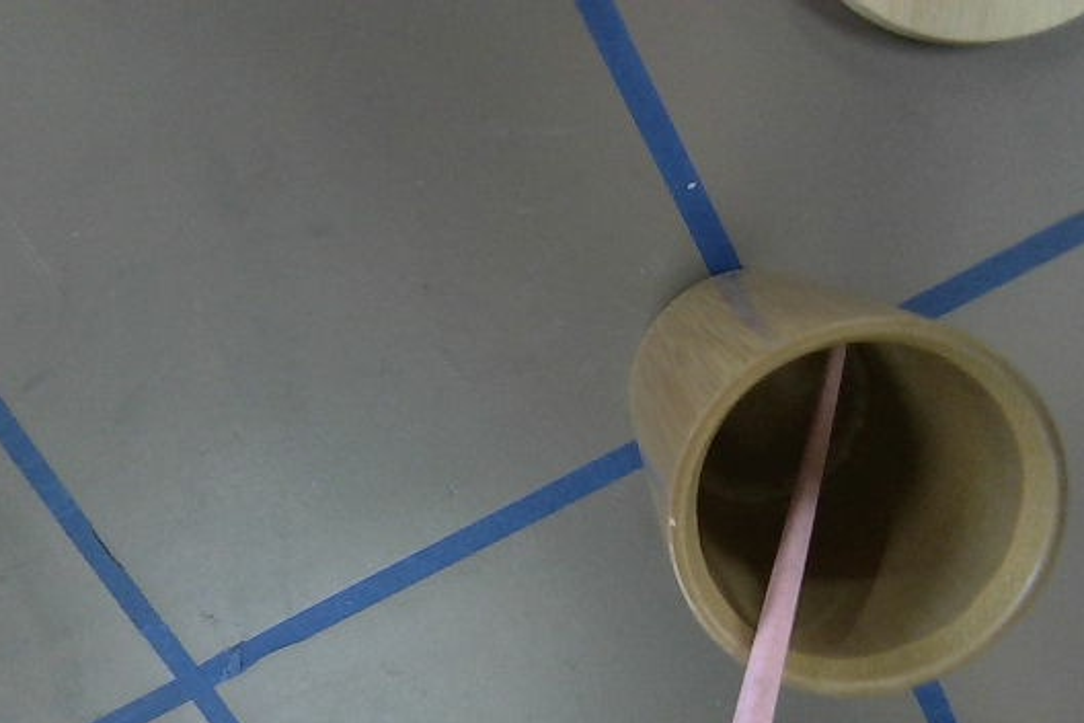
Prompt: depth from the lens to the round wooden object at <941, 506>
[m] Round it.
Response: 0.24 metres

